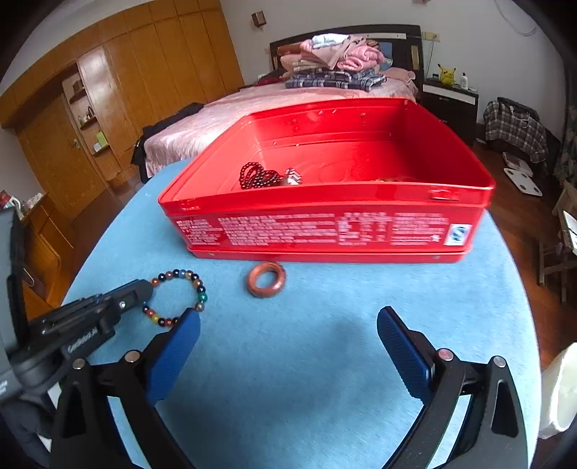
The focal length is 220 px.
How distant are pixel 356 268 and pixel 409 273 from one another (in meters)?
0.039

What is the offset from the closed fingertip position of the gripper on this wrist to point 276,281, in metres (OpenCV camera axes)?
(-0.010, -0.011, 0.030)

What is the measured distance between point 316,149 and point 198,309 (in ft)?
0.845

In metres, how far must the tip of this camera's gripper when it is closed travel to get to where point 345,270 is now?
0.050

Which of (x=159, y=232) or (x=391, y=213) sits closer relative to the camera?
(x=391, y=213)

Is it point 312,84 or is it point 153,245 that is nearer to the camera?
point 153,245

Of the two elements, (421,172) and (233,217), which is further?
(421,172)

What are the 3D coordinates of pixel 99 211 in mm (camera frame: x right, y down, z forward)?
(-2355, -433, 1982)

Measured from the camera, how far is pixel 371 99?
0.238 metres

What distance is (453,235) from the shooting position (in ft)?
0.377

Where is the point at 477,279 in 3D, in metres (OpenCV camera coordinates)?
(0.139, 0.025, 0.118)

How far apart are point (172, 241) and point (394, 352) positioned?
232 mm

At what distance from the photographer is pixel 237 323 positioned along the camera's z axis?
0.472 ft

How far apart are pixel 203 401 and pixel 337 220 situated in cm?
14.2

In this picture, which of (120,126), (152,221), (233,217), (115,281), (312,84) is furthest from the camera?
(120,126)

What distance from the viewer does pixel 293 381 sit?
0.110 meters

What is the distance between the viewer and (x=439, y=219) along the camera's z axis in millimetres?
109

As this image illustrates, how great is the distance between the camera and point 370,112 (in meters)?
0.252

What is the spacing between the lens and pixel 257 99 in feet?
3.578

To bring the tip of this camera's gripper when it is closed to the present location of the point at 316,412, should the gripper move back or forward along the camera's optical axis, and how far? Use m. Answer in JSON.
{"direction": "back", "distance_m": 0.034}

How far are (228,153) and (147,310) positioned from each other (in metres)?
0.197

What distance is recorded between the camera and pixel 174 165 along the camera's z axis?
0.422 meters

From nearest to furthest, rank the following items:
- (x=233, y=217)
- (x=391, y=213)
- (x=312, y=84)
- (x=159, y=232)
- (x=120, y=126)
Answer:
(x=391, y=213) < (x=233, y=217) < (x=159, y=232) < (x=312, y=84) < (x=120, y=126)

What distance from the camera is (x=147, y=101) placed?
2.019 m

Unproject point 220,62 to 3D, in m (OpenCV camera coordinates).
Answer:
(-1.063, -2.852, 2.433)

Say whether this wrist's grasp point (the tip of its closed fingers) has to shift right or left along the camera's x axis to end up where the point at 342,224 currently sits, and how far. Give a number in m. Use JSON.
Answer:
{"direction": "right", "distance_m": 0.031}

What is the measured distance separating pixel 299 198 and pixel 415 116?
0.710 ft
